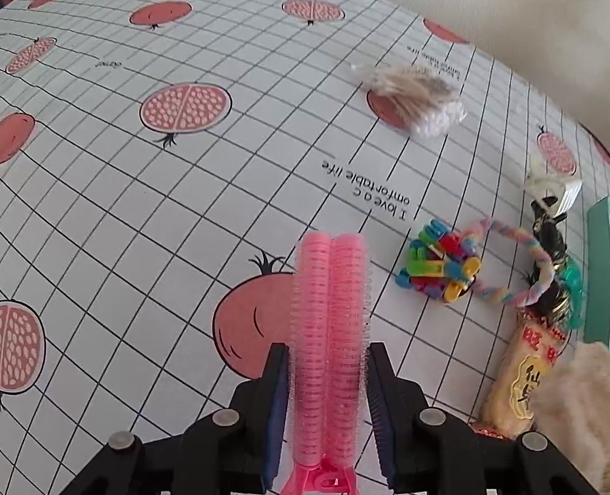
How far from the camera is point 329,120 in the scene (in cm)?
25.6

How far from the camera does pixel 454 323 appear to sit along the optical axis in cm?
20.2

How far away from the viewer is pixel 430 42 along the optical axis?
0.34 meters

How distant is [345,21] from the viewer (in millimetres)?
332

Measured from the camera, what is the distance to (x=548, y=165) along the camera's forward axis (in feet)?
0.95

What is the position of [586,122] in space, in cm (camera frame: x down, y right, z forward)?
(-21.1, 44.5, 38.7)

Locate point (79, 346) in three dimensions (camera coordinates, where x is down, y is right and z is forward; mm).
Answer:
(55, -131, 163)

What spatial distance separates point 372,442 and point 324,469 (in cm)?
8.3

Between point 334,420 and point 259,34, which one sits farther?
point 259,34

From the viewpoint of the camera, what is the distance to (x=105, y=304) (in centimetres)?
17.6

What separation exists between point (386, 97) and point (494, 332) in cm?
21.4

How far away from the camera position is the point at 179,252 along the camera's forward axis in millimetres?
195

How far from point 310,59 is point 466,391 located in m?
0.30

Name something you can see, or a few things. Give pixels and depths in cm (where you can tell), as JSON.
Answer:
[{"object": "yellow rice-cracker packet", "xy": [527, 374], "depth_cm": 16.6}, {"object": "pink hair-roller clip", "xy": [330, 329], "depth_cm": 11.0}, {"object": "pastel twisted ring", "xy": [521, 267]}]

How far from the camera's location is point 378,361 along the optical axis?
9.9cm

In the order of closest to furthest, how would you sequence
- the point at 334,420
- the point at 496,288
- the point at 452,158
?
the point at 334,420, the point at 496,288, the point at 452,158

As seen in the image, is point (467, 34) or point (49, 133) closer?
point (49, 133)

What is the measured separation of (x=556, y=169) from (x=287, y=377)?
35.6 centimetres
